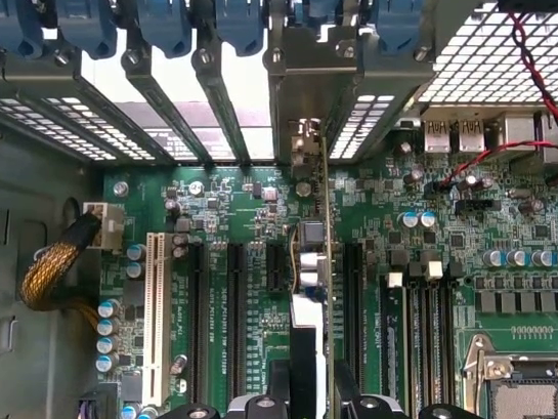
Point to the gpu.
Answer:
[326, 262]

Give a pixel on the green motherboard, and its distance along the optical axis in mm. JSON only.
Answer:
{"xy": [524, 206], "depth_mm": 217}

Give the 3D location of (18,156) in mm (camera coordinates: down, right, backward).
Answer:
(-22, -107, -164)

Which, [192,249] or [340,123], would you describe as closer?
[340,123]

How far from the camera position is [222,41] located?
112 millimetres

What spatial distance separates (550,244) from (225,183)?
0.18 m

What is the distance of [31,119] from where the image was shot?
14.8 cm

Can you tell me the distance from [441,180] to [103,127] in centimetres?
16.0

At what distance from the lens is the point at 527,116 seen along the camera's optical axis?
0.20m

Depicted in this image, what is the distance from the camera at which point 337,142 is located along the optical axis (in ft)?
0.59

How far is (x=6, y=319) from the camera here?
0.506ft

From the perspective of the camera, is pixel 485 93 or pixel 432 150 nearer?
pixel 485 93

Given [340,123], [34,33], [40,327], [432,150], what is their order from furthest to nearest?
[432,150] > [40,327] > [340,123] > [34,33]

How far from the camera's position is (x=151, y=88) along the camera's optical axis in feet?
0.41

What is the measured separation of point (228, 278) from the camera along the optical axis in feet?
0.70

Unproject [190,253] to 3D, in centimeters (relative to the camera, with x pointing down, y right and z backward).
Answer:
(2.3, -4.7, -21.4)

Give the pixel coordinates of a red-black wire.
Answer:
(541, 82)

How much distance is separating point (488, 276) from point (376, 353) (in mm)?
74

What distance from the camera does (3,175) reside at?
0.15 metres

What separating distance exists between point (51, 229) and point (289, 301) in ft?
0.40
